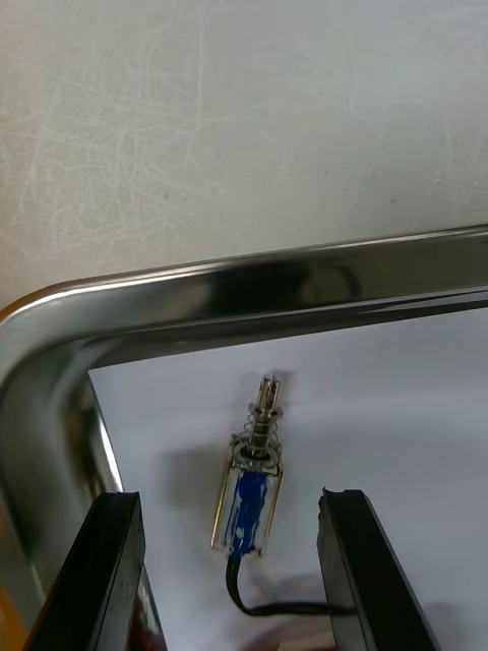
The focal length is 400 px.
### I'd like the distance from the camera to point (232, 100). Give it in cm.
approx. 9.7 cm

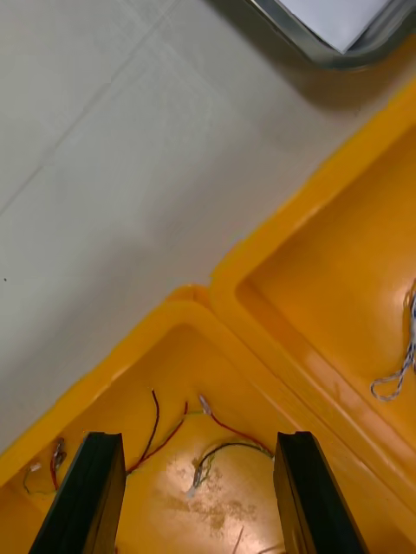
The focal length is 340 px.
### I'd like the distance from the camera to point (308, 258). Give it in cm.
approx. 25.6 cm

